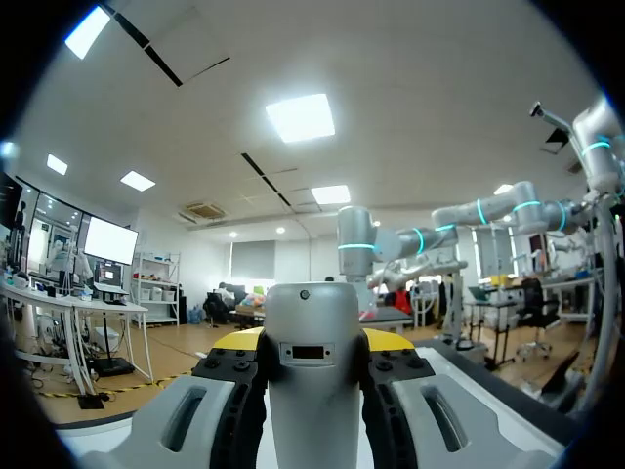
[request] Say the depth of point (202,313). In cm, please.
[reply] Roughly 472.1 cm from the viewpoint.
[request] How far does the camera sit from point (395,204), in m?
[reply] That's 3.980 m.
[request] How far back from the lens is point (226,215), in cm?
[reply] Roughly 437.1 cm.
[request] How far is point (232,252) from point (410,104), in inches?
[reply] I get 210.8 in.
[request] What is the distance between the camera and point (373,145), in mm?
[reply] Roughly 2291 mm.
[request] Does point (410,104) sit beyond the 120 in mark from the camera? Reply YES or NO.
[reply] NO
